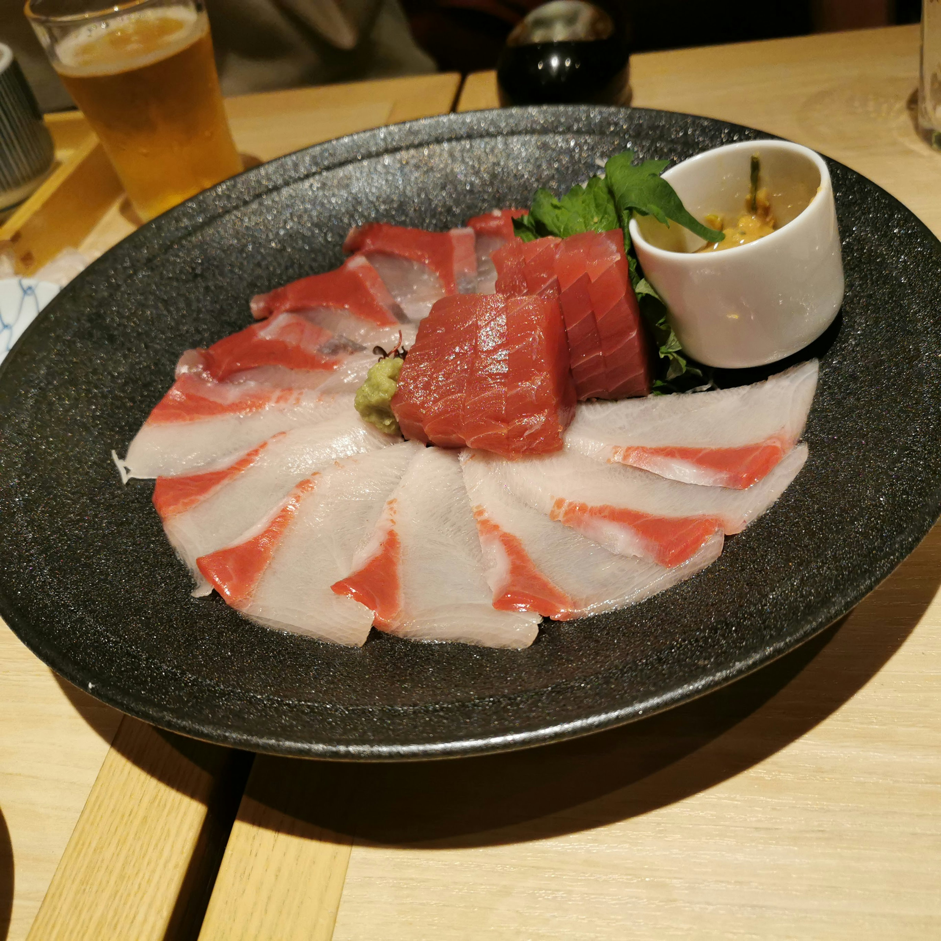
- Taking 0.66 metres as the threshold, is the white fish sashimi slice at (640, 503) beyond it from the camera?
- No.
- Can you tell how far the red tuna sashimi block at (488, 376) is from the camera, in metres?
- About 0.349 metres.
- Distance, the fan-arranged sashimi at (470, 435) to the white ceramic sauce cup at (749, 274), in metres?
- About 0.088 metres.
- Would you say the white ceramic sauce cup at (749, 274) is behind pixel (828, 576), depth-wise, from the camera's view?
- Yes.
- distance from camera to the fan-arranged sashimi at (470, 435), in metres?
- About 0.351 metres.
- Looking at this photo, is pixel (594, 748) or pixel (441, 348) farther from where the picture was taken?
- Pixel (441, 348).
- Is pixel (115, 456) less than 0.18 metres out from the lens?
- No.
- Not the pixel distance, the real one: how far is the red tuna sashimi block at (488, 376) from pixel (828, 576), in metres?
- About 0.112 metres.
